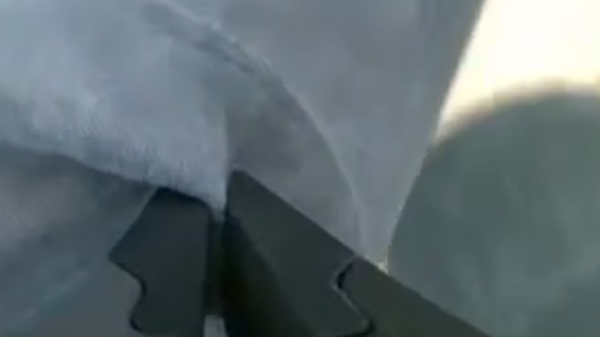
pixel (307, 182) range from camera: 12.2 cm
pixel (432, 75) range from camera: 14.0 cm
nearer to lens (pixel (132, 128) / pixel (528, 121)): pixel (132, 128)
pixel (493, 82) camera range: 37.7 cm
